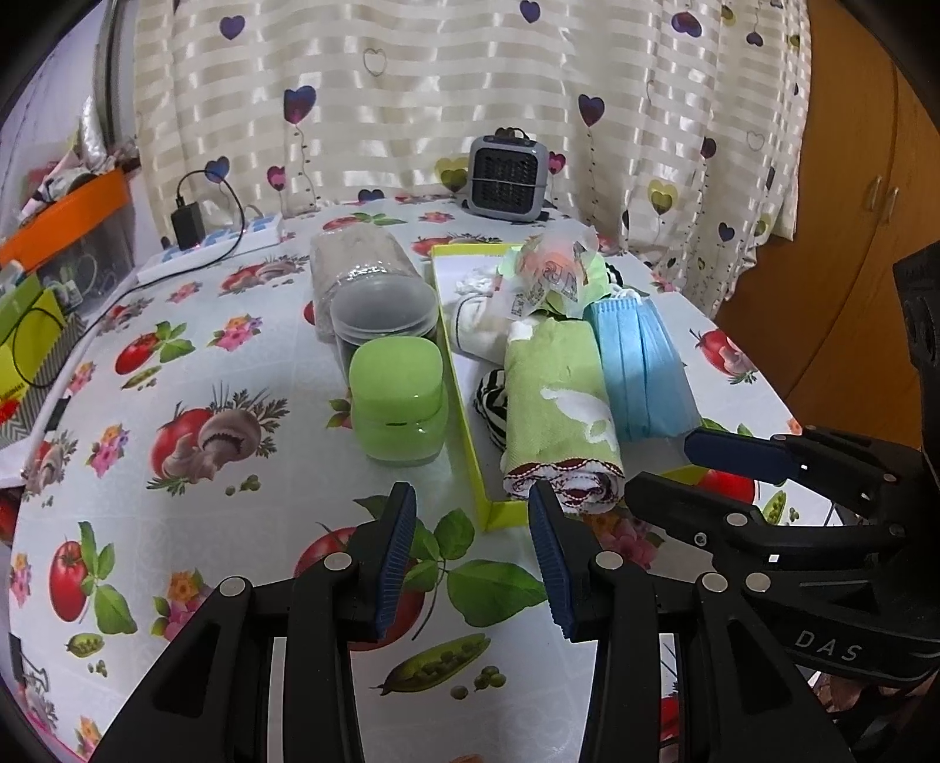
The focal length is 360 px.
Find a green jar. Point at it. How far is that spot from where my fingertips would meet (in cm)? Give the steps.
Where the fingertips would meet: pixel (468, 492), depth ≈ 13.1 cm
Green jar: pixel (396, 374), depth ≈ 17.4 cm
Forward = object depth − fingertip depth = 17.4 − 13.1 = 4.3 cm
Right of the fingertips ≈ -3.5 cm
Down from the fingertips ≈ -4.6 cm
Distance = √(forward² + right² + down²) = √(4.3² + (-3.5)² + (-4.6)²) = 7.2 cm
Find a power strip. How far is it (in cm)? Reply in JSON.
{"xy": [262, 234], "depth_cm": 41.9}
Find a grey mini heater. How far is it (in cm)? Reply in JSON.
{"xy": [507, 171], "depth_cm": 45.2}
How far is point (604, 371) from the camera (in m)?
0.19
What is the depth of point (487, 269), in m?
0.26
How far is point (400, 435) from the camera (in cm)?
18.1
